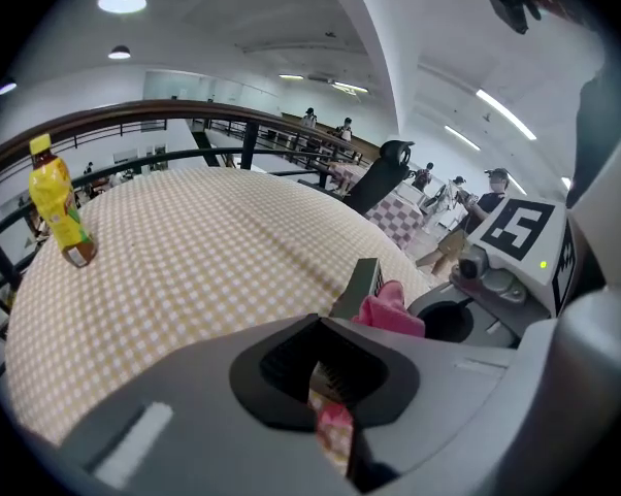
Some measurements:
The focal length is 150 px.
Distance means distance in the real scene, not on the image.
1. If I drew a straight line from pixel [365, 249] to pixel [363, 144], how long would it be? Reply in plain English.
The estimated distance from pixel [363, 144] to pixel [365, 249] is 7344 mm.
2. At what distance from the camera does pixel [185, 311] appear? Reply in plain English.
Pixel [185, 311] sits 180 mm from the camera.
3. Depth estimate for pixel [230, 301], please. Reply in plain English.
From the viewpoint of this photo, pixel [230, 301] is 210 mm away.
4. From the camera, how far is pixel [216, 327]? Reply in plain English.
Relative to the camera, pixel [216, 327] sits at a depth of 181 mm.
